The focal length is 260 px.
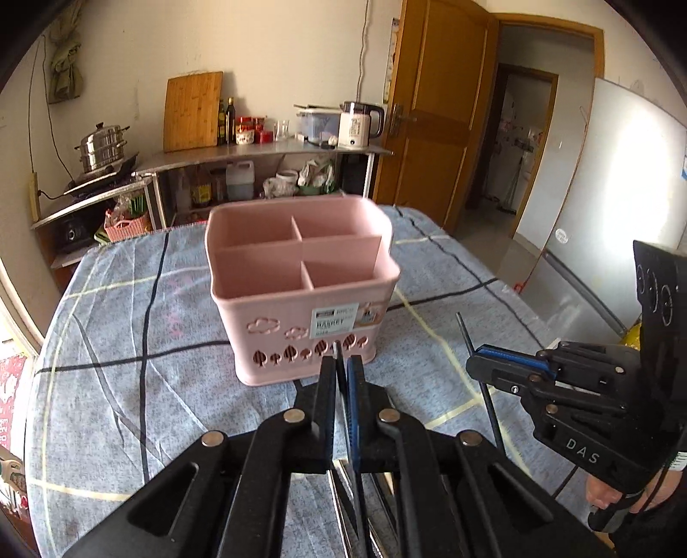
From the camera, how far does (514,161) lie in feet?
9.105

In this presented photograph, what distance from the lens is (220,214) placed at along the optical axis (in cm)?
20.3

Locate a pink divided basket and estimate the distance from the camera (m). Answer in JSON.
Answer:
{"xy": [300, 308], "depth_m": 0.190}

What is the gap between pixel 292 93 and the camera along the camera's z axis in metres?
1.137

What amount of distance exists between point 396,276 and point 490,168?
11.593ft

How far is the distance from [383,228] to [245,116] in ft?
4.591

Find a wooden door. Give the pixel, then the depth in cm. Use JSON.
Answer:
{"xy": [433, 111], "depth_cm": 115.7}

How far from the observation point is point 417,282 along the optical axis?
37.3 cm

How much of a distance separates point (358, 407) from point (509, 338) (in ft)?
1.036

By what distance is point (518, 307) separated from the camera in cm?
35.3

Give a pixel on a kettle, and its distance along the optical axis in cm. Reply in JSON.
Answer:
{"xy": [359, 124], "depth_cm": 100.9}

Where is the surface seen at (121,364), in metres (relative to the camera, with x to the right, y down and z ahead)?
(-0.242, 0.077, 0.212)

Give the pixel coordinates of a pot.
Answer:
(103, 146)

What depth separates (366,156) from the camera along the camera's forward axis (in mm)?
1188

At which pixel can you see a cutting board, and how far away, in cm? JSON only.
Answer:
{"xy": [193, 111], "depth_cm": 94.7}

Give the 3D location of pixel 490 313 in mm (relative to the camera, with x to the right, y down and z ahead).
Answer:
(220, 26, 338)

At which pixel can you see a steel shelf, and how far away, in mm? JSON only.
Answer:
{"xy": [265, 150], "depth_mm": 999}

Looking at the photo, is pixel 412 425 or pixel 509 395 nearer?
pixel 412 425

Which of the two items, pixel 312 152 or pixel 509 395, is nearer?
pixel 509 395

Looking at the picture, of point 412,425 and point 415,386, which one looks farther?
point 415,386

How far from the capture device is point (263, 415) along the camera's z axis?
0.208 meters

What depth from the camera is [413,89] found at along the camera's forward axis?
3.391 feet

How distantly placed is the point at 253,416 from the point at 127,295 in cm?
26.6
